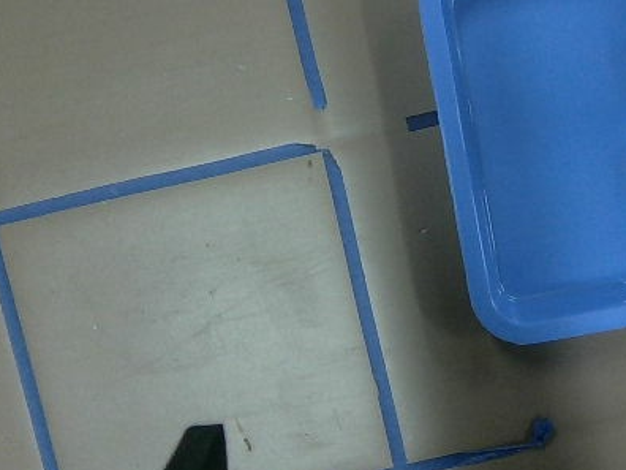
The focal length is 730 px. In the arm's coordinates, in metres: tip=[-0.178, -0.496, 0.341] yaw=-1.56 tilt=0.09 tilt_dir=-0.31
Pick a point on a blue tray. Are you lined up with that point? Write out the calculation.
Blue tray: at (571, 30)
Where the gripper would land: (406, 237)
Offset right in the image: about 0.116 m
Offset up in the image: about 0.140 m
Image right, in the arm's axes = (cos(yaw), sin(yaw)) = (cos(-1.56), sin(-1.56)) = (0.011, -1.000)
Image up, in the arm's axes = (-sin(yaw), cos(yaw)) = (1.000, 0.011)
Move = offset right * image right + offset up * image up = 0.116 * (0.011, -1.000) + 0.140 * (1.000, 0.011) = (0.141, -0.114) m
Target = tip + move = (-0.178, -0.496) + (0.141, -0.114) = (-0.037, -0.610) m
Distance to move = sqrt(0.141^2 + (-0.114)^2) = 0.181 m
Lined up (within 0.02 m)? 0.181 >= 0.02, so no
